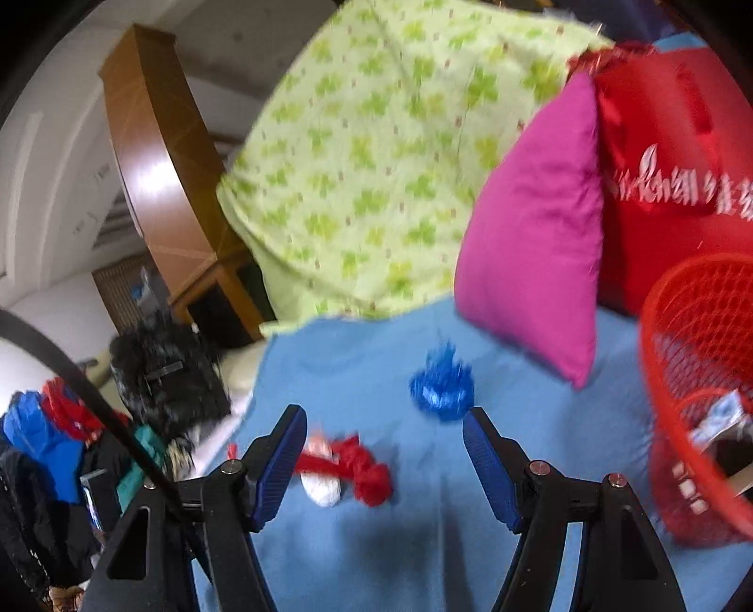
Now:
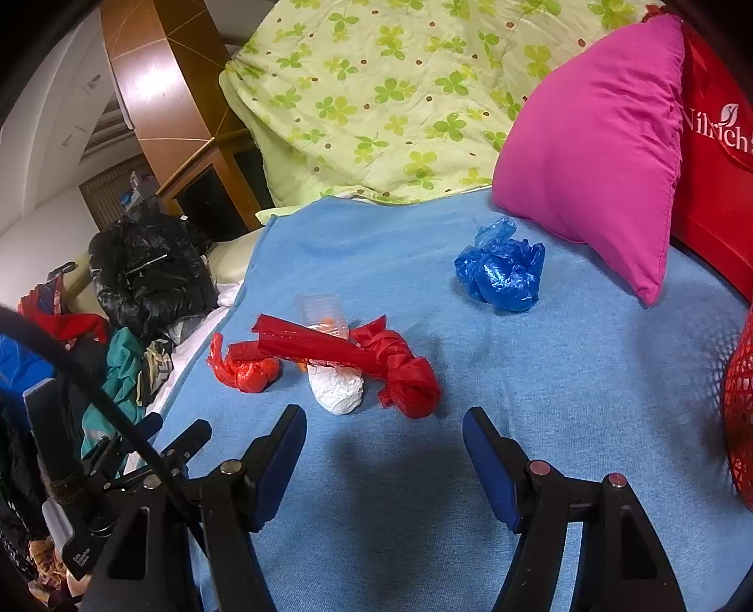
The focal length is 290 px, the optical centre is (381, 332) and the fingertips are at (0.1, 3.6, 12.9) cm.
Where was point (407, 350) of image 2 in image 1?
[370, 459]
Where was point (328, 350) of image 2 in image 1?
[311, 462]
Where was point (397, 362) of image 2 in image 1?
[359, 468]
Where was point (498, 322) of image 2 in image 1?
[441, 430]
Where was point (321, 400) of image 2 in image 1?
[311, 495]
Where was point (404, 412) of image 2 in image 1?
[368, 503]
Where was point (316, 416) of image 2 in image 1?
[308, 508]
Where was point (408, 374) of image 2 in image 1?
[369, 477]
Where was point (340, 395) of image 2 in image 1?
[324, 491]
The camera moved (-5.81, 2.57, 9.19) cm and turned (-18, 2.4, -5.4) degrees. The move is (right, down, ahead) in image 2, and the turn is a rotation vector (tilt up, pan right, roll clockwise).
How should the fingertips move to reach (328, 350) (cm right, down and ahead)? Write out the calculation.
In image 1: (311, 462)
Lens distortion: too large to triangulate
Depth: about 22.3 cm
Right of the camera = (x - centre x) * depth / focal length = (328 - 381) * 22.3 / 290 = -4.1 cm
Down from the camera = (y - centre y) * depth / focal length = (350 - 332) * 22.3 / 290 = 1.4 cm
From the fingertips = (right, down, depth) - fingertips = (-4.1, 1.4, 22.3) - (0.1, 3.6, 12.9) = (-4.2, -2.2, 9.4) cm
If I closed now, would that point be between the fingertips? no
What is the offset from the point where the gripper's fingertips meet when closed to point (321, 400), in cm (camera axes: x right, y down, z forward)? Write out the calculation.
In image 1: (311, 495)
Lens distortion: too large to triangulate
Depth: about 24.7 cm
Right of the camera: about -5.3 cm
Down from the camera: about 6.0 cm
From the fingertips = (right, down, depth) - fingertips = (-5.3, 6.0, 24.7) - (0.1, 3.6, 12.9) = (-5.4, 2.4, 11.8) cm
If I closed now, would that point be between the fingertips? no
